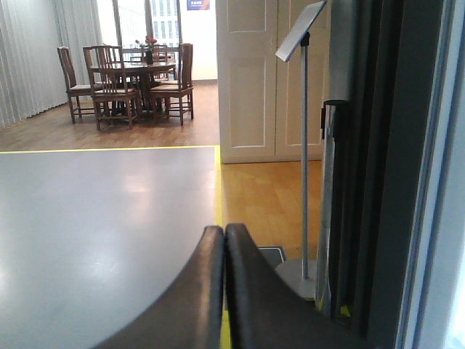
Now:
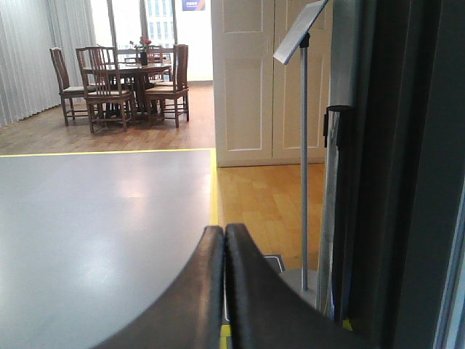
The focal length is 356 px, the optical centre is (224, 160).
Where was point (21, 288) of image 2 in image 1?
[33, 276]
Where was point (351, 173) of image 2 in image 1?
[347, 164]
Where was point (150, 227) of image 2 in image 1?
[155, 220]
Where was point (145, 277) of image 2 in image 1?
[152, 266]
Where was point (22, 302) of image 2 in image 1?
[34, 289]
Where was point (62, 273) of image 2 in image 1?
[72, 263]
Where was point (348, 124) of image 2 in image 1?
[344, 117]
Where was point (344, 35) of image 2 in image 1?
[342, 34]
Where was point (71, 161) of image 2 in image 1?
[78, 157]
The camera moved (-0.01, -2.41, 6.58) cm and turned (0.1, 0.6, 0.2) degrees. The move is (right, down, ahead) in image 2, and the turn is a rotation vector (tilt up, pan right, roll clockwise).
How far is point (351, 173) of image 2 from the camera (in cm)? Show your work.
Same point in image 1: (347, 164)
Lens distortion: small
Without the rotation = (347, 164) rotated by (-0.1, -0.6, -0.2) degrees = (343, 164)
Shift in y = 164 - 173 = -9 px, too small to triangulate
Depth ≈ 102.3 cm
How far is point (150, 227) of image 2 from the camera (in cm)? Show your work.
Same point in image 1: (155, 220)
Lens distortion: small
Without the rotation = (155, 220) rotated by (-0.1, -0.6, -0.2) degrees = (151, 221)
Shift in y = 221 - 227 = -6 px, too small to triangulate
Depth ≈ 216.6 cm
